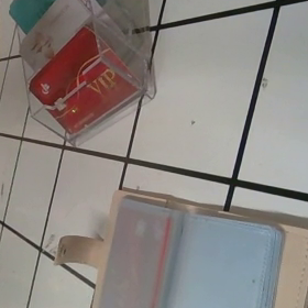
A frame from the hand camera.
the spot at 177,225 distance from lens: 26 cm
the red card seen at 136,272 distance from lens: 28 cm
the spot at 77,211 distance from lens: 36 cm
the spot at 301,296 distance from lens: 20 cm
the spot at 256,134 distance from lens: 25 cm
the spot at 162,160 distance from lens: 30 cm
